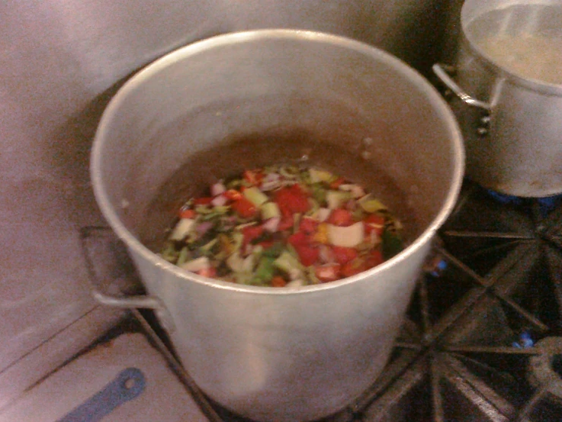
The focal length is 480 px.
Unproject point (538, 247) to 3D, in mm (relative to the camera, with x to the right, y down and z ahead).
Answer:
(424, 60, 783)

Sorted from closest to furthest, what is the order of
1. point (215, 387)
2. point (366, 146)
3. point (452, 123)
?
1. point (452, 123)
2. point (215, 387)
3. point (366, 146)

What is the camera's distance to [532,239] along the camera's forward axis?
794 mm

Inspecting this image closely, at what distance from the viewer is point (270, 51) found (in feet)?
2.17

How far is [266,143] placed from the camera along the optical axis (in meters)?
0.81

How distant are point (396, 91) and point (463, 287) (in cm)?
35

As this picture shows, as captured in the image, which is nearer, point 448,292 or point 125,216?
point 125,216

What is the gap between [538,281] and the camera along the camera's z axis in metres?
0.77

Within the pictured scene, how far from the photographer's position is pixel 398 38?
0.87 meters

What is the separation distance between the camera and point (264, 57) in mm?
667

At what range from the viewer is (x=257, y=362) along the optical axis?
523 millimetres

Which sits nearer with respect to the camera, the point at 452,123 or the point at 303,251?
the point at 452,123

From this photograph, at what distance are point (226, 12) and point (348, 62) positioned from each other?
7.0 inches

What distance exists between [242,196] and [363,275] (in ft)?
1.44

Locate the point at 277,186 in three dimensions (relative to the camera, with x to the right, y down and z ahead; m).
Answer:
(-0.01, -0.04, 0.83)

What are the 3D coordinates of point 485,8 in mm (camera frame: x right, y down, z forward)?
(330, -328, 769)

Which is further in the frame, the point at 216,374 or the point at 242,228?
the point at 242,228

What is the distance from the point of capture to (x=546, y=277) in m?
0.77

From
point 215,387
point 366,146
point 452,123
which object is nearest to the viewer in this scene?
point 452,123

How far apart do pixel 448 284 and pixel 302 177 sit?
310mm

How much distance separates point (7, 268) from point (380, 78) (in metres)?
0.55

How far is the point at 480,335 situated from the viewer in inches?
28.2

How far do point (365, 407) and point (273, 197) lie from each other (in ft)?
1.18
